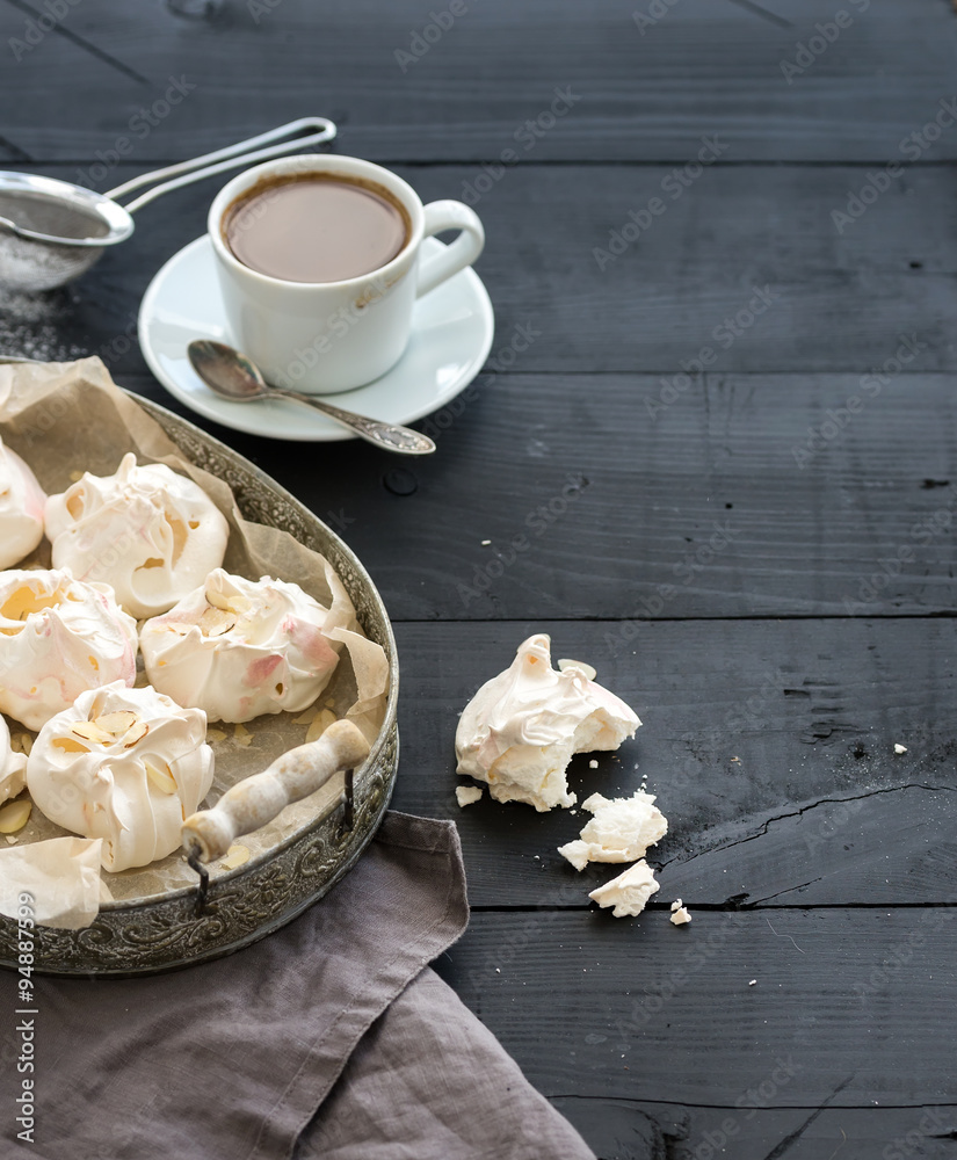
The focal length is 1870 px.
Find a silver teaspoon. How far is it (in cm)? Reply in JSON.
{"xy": [254, 385], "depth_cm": 77.1}
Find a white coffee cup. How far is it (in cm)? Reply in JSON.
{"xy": [346, 307], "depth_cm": 74.9}
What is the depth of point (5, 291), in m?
0.821
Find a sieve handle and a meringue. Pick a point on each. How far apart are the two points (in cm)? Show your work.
Sieve handle: pixel (227, 159), depth ~ 88.7 cm
Meringue: pixel (240, 647), depth ~ 66.3 cm
Gap across the image ~ 22.6 cm
Depth gap = 88.7 - 66.3 = 22.4 cm
Straight-line distance = sqrt(gap across the image**2 + depth gap**2) = sqrt(22.6**2 + 22.4**2) = 31.8 cm
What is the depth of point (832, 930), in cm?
66.7
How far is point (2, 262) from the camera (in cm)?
79.4
